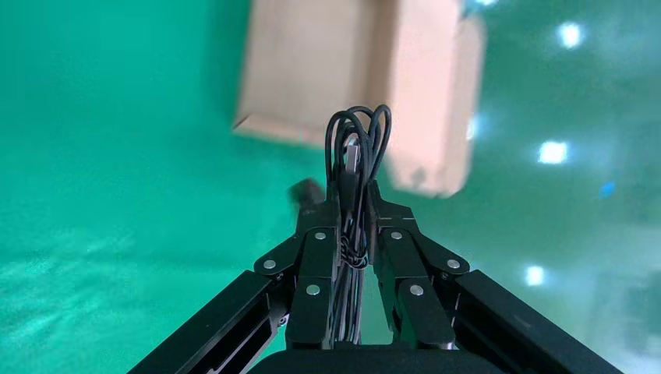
If you stretched a string from the surface at [269, 308] straight to the surface at [461, 81], how long would it be in mm? Roughly is fine. Format: JSON
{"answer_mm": 511}

the surface at [15, 91] or the surface at [269, 308] nearer to camera
Format: JSON
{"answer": "surface at [269, 308]"}

If I'm looking through this camera, how far away is the surface at [86, 167] in mm? Roughly is fine. Format: JSON
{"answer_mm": 308}

Estimate depth: the surface at [453, 144]. Answer in mm. Roughly is fine. Format: JSON
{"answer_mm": 512}

The surface at [461, 81] or the surface at [195, 59]: which one is farther away from the camera? Format: JSON
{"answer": "surface at [461, 81]"}

Find the depth of the surface at [63, 166]. Answer in mm. Roughly is fine. Format: JSON
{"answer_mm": 300}

Estimate the true distance between the surface at [63, 166] and the surface at [86, 167]. Answer in mm. Roughly is fine. Format: JSON
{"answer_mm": 17}

